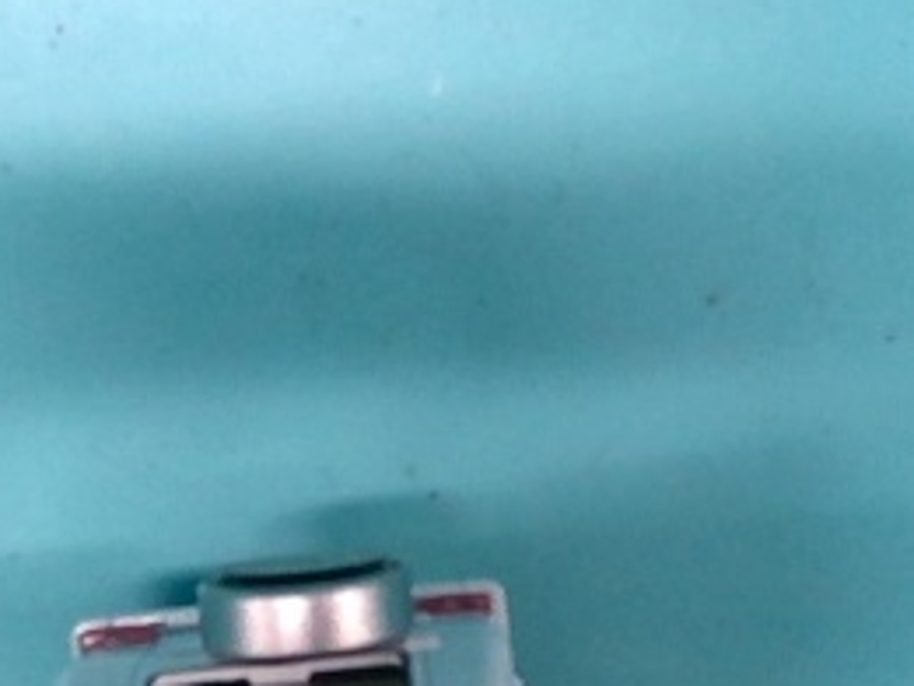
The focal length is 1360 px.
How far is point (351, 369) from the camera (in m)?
0.174
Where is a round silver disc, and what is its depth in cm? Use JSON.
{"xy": [271, 610], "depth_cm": 14.7}
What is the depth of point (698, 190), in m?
0.174
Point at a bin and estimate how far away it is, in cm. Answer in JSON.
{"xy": [793, 131], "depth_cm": 17.3}
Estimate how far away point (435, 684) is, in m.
0.142
